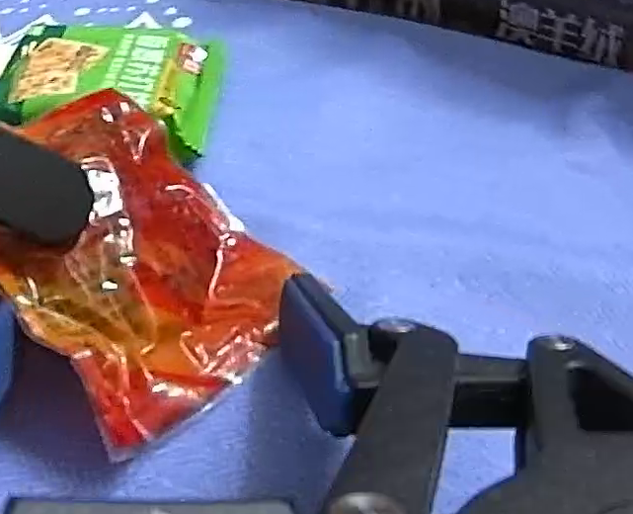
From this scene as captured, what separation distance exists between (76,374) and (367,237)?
83 millimetres

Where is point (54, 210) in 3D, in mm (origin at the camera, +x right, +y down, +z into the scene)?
(-51, -9, 139)

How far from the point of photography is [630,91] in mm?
243

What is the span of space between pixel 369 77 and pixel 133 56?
0.082 m

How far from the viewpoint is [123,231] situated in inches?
5.65

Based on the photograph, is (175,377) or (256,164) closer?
(175,377)

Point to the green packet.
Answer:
(111, 81)

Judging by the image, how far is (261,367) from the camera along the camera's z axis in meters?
0.145

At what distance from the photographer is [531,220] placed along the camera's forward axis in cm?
19.9

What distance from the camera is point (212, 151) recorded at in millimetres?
220

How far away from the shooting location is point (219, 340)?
14.3 centimetres

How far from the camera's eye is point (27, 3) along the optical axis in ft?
1.002

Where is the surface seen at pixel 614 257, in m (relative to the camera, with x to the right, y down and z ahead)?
(0.081, 0.003, 0.187)

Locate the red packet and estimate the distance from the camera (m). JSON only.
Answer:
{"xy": [140, 269], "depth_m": 0.143}

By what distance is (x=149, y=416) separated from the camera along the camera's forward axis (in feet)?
0.459

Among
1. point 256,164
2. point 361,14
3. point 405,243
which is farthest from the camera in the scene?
point 361,14

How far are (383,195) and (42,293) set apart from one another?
10.2 centimetres

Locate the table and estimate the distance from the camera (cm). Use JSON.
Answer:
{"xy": [565, 279], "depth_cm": 18.1}

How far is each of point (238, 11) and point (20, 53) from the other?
0.096m

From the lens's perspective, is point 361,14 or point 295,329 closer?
point 295,329
